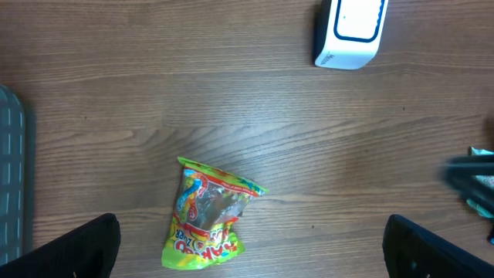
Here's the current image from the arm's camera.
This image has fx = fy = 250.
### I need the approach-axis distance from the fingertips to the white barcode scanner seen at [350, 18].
That'd be 34.7 cm.

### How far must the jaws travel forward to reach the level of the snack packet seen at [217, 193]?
The snack packet seen at [217, 193]: 22.5 cm.

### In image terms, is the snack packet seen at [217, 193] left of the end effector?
Yes

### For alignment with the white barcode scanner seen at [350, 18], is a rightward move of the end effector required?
Yes

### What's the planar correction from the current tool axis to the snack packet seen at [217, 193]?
Move the gripper 4.5 cm left and 16.0 cm down.

